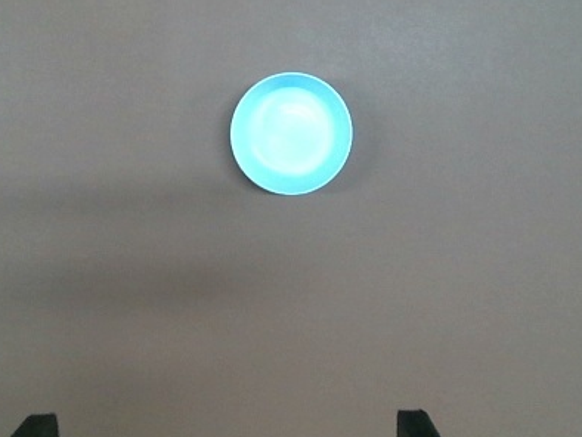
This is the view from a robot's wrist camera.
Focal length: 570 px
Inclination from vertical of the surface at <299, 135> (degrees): 87
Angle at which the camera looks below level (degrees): 79
